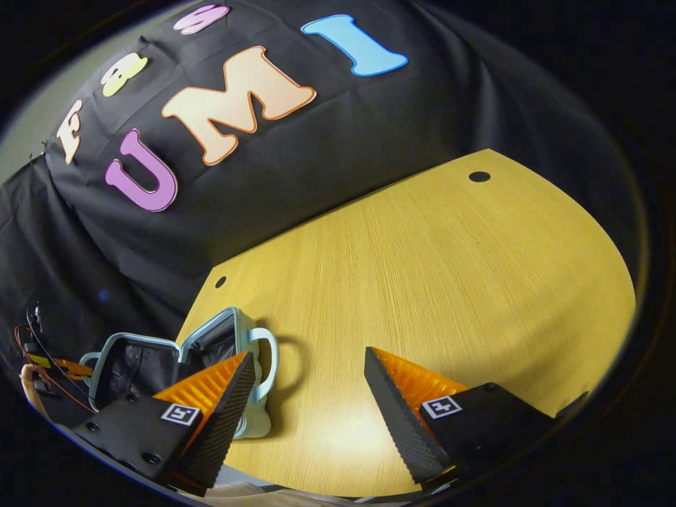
Weighing pixel (361, 253) against pixel (425, 251) for camera distance, the nearer is pixel (425, 251).
From the viewpoint of this photo, the suitcase seen at (187, 366) is 365 mm away.
The photo places pixel (419, 282) at a depth of 361 mm.
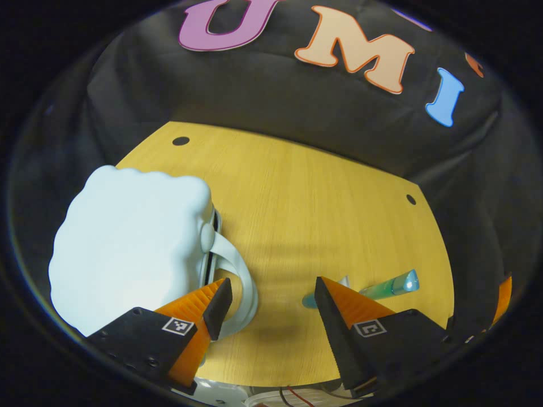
Weighing pixel (304, 290) against the wooden table seen at (300, 203) for camera distance, the nearer is pixel (304, 290).
From the viewpoint of this photo, pixel (276, 220) is 381 mm away.
The photo places pixel (373, 153) at a depth of 565 mm.
